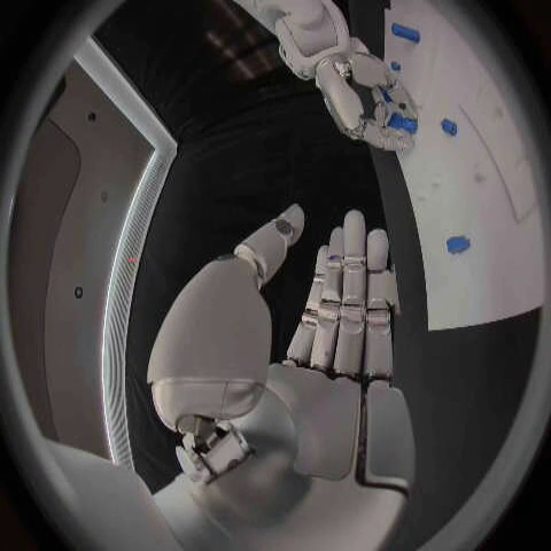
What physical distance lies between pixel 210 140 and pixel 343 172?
1258mm

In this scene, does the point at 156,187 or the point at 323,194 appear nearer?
the point at 323,194

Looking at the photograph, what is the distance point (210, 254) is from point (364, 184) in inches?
36.62

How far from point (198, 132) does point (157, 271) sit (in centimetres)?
128.9

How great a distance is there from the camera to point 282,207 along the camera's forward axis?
0.808 m

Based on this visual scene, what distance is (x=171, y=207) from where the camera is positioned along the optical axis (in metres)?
1.116

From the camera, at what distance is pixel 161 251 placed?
102.1 cm

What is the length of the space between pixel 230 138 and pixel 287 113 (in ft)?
1.712

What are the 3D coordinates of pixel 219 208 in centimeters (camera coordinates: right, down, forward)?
(-37.6, -35.1, 93.7)

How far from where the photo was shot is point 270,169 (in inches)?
35.59

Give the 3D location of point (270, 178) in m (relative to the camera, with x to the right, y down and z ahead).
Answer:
(-0.045, -0.478, 0.884)

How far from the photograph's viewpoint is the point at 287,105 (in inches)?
41.43

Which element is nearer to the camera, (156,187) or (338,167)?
(338,167)

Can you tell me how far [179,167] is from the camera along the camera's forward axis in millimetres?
1258

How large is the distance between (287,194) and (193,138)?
56.28 inches

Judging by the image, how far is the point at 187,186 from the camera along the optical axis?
43.96 inches

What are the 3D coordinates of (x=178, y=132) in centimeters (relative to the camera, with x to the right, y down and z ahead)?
(-111.4, -129.0, 125.8)

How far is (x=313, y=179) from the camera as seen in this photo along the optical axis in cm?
80.0

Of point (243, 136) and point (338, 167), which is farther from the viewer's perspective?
point (243, 136)

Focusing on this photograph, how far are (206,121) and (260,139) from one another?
0.804 metres

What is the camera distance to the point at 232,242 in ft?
2.759
